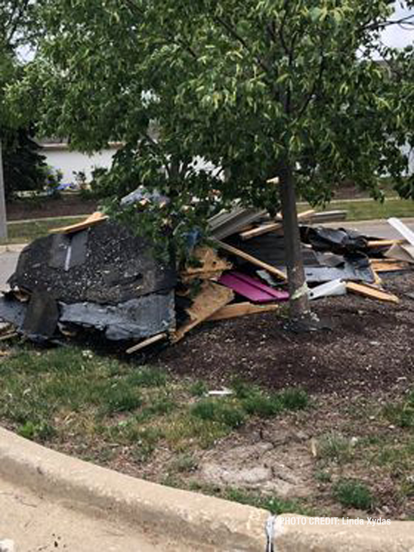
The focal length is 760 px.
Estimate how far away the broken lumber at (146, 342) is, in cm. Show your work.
Opposite edges: (125, 352), (167, 334)
Real size ~ 34.9 cm
Size in the image = sqrt((167 - 125)**2 + (352 - 334)**2) = 46 px
Distance from the camera = focal length * real size / size in the image = 760 * 34.9 / 46 = 576.6 cm
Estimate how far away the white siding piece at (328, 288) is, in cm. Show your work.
Opposite edges: (309, 292), (346, 286)
Real size ~ 36.1 cm
Size in the image = sqrt((346 - 309)**2 + (292 - 286)**2) = 37 px
Distance from the camera = focal length * real size / size in the image = 760 * 36.1 / 37 = 741.5 cm
